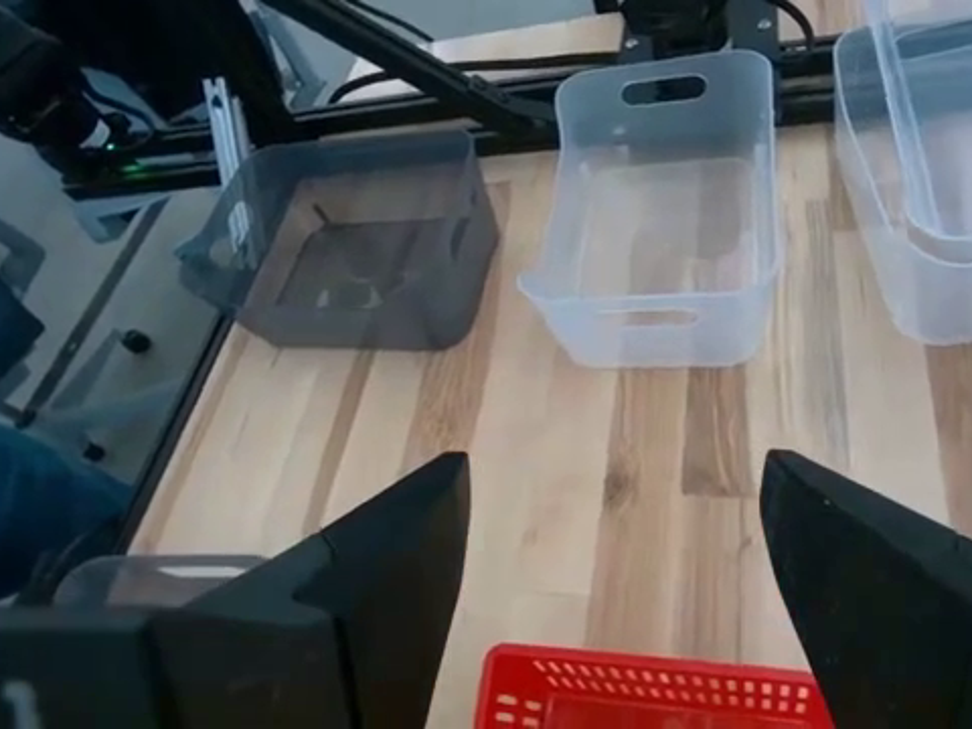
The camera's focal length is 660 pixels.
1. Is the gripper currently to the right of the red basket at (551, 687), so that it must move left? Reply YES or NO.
YES
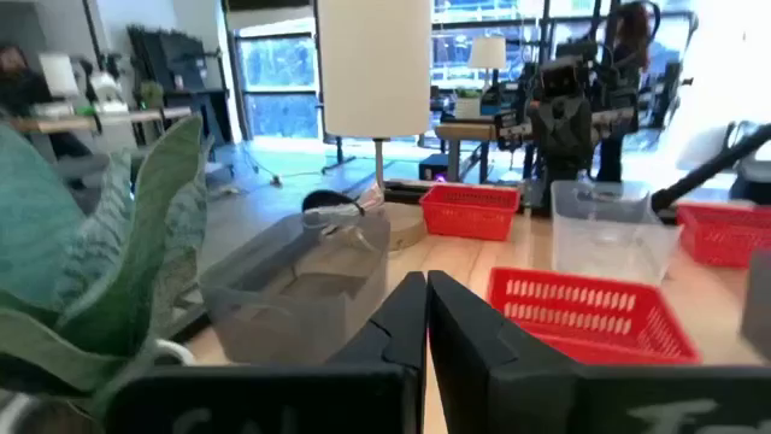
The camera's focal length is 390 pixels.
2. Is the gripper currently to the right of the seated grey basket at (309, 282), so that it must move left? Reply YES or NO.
YES
